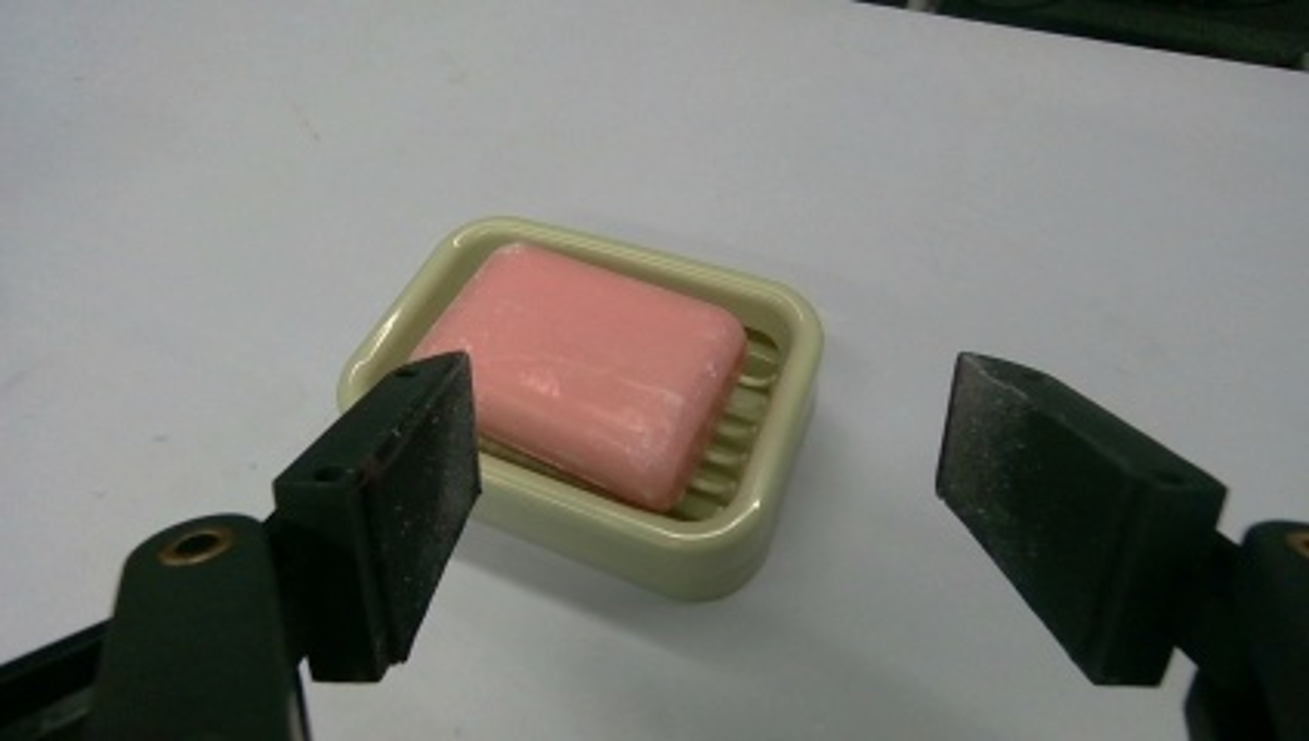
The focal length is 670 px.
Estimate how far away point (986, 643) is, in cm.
16.6
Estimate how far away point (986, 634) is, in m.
0.168
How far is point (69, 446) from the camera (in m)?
0.218
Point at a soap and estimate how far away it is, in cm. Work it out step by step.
Pixel: (606, 356)
Endpoints: (452, 306), (713, 423)
Span in the image = √((713 − 452)² + (423 − 306)²) = 286 px
Actual span ≈ 7.5 cm
Depth = focal length × actual span / span in the image = 670 × 7.5 / 286 = 17.6 cm
